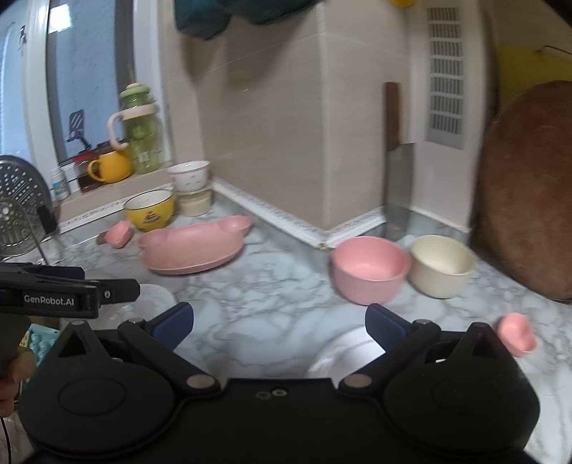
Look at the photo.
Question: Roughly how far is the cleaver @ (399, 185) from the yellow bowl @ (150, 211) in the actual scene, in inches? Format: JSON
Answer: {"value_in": 20.4}

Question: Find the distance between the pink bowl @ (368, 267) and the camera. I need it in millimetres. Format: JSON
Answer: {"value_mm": 415}

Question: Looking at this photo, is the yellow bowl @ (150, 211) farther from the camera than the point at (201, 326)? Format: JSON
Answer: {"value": true}

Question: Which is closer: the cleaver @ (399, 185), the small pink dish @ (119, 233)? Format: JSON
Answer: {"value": "cleaver"}

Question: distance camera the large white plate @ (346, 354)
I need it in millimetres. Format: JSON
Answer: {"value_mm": 282}

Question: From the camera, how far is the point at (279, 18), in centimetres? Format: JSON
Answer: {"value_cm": 28.7}

